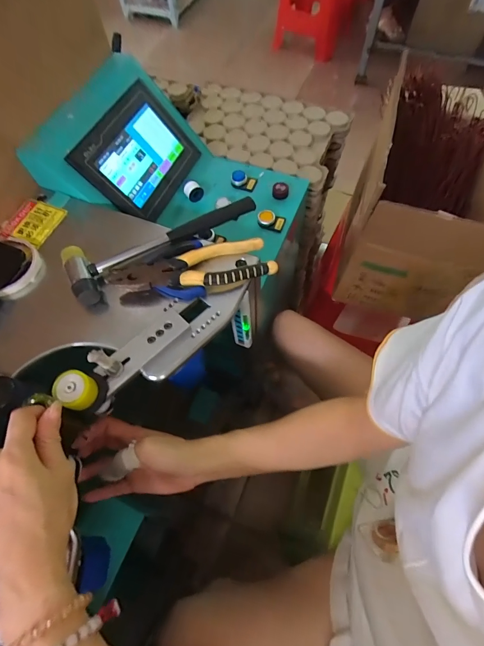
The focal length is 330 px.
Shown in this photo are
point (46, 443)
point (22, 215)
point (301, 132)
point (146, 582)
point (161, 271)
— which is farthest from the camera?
point (146, 582)

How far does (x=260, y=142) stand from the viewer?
68.7 centimetres

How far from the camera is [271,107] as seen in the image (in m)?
0.715

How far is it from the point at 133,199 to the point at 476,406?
0.521m

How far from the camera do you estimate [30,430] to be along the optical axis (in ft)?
0.939

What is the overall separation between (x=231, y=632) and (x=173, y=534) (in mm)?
490

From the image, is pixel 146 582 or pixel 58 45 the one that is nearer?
pixel 58 45

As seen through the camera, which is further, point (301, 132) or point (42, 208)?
point (301, 132)

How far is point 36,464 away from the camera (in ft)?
0.886

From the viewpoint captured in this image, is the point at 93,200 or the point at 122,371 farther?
the point at 93,200

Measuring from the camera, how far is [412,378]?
12.40 inches

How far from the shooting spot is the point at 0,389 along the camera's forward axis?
31.6cm

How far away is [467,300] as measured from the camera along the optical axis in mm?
257

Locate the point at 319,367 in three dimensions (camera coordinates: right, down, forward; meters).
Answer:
(0.149, 0.085, 0.647)

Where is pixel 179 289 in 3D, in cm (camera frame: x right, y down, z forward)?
(-7.6, -4.0, 40.5)

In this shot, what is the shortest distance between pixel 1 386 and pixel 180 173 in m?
0.435

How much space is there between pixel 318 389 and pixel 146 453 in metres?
0.385

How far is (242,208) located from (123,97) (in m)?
0.270

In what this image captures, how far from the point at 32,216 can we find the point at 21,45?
0.239m

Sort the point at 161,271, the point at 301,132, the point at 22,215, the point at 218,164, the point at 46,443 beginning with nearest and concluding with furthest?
the point at 46,443, the point at 161,271, the point at 22,215, the point at 218,164, the point at 301,132

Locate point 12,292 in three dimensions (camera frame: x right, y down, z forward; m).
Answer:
(-0.292, -0.038, 0.426)

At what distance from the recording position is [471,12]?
1.712 metres

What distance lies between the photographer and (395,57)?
1.868m
